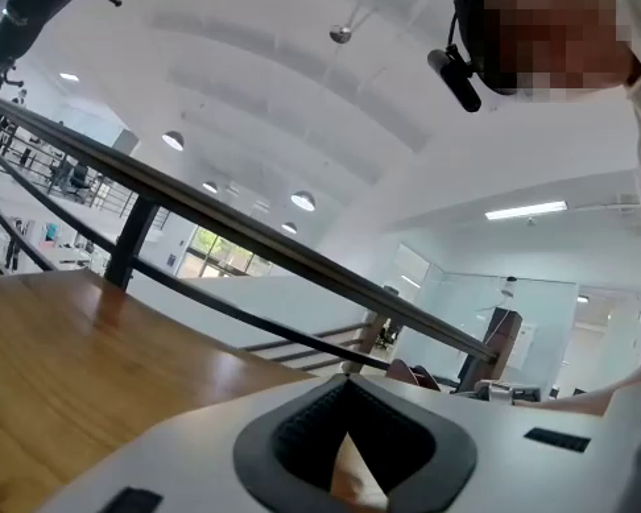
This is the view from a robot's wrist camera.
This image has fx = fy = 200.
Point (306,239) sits 7.1 meters from the camera.
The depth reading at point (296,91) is 3.1 meters.
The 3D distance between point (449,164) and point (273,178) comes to 5.2 meters.
